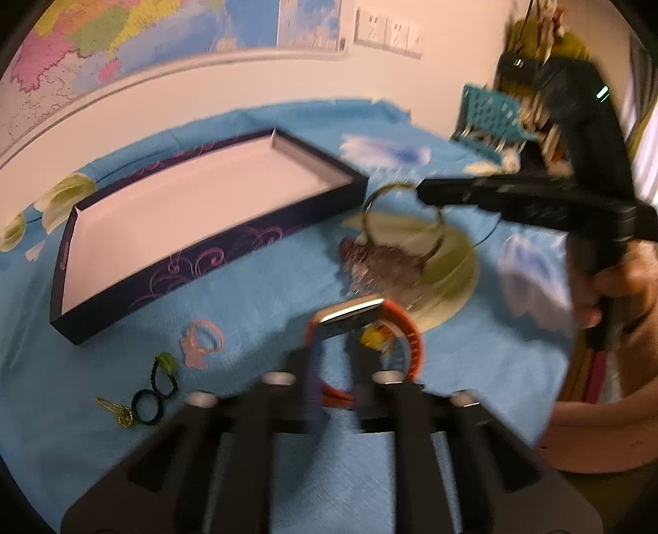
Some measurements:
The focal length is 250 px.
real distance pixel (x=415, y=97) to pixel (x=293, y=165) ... 53.8 cm
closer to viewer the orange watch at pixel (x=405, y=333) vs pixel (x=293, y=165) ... the orange watch at pixel (x=405, y=333)
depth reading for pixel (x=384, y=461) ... 9.7 cm
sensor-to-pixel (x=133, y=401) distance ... 9.6 cm
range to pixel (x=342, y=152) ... 33.1 cm
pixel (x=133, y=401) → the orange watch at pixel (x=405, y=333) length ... 16.7 cm
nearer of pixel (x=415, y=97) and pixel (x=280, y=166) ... pixel (x=280, y=166)
